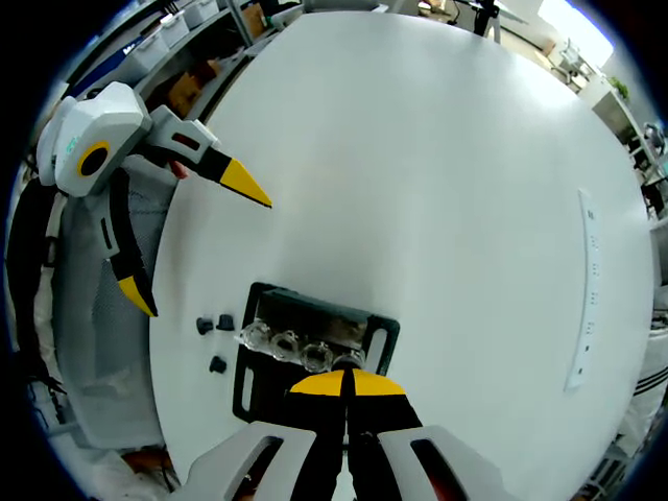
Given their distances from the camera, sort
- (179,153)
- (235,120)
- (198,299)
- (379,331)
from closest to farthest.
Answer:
(179,153) → (379,331) → (198,299) → (235,120)

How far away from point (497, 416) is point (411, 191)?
0.889ft

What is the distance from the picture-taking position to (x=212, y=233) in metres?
0.211

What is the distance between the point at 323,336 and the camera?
146 millimetres

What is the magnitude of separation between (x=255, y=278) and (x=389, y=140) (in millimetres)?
198

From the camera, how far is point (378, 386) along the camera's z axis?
86 mm

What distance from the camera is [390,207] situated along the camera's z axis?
0.652 feet

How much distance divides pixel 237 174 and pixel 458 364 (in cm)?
25.2

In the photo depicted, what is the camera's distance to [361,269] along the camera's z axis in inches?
7.65

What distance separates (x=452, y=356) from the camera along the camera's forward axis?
0.586ft

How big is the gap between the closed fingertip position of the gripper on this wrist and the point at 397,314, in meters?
0.077

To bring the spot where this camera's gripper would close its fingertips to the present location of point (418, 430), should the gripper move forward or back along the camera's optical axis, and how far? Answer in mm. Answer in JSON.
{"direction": "back", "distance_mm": 72}

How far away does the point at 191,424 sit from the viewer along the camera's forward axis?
0.188m

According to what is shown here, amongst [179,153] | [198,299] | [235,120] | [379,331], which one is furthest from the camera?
[235,120]

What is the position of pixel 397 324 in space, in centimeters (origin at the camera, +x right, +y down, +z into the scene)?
(4.4, 5.0, 18.0)

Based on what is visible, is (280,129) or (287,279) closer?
(287,279)

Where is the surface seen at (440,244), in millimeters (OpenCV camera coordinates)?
(89, -19, 191)

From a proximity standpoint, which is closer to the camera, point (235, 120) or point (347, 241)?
point (347, 241)

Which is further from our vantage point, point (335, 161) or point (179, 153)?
point (335, 161)

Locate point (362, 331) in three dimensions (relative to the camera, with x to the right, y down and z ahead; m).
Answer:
(0.012, 0.045, 0.146)

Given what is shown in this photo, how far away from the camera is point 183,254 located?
21.2cm

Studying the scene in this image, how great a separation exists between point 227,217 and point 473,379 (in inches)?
12.07

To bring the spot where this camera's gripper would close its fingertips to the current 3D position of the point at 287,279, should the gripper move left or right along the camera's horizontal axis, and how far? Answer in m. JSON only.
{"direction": "left", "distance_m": 0.057}

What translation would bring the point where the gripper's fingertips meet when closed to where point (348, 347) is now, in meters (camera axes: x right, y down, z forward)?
(-0.002, -0.006, 0.018)

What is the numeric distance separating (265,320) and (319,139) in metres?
0.191

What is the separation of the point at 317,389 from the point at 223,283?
6.63 inches

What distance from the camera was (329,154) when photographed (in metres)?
0.210
